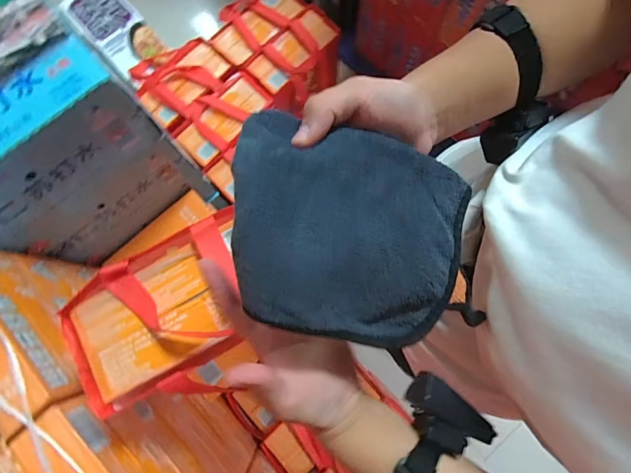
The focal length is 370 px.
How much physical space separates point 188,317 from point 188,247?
83 mm

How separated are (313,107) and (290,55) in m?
0.926

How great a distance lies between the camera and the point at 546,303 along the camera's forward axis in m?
0.231

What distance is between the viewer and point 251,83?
1.049 metres

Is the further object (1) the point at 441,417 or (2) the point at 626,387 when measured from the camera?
(1) the point at 441,417

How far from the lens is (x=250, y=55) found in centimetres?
107.1

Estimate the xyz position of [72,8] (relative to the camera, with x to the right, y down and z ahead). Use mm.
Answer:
(-809, -759, 1228)

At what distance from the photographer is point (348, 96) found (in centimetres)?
24.1

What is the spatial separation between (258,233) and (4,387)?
46.4 centimetres

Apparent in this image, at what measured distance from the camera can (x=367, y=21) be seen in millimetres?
1314

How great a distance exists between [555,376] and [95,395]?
1.450 ft

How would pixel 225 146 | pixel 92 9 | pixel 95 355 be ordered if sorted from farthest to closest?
pixel 92 9 → pixel 225 146 → pixel 95 355

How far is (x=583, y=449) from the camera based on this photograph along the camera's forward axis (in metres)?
0.210

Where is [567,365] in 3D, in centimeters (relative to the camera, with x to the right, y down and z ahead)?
(14.6, 7.4, 21.3)

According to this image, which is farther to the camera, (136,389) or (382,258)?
(136,389)

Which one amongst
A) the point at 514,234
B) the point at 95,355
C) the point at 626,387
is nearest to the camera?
the point at 626,387

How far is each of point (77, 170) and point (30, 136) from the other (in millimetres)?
103

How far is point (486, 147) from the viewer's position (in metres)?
0.333

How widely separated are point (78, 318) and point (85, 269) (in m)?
0.376

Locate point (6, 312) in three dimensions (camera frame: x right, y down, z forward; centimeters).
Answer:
(-41.4, 10.2, 49.4)

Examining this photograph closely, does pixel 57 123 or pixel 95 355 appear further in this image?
pixel 57 123

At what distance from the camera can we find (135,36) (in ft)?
3.836

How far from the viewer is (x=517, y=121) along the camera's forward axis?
0.314 metres
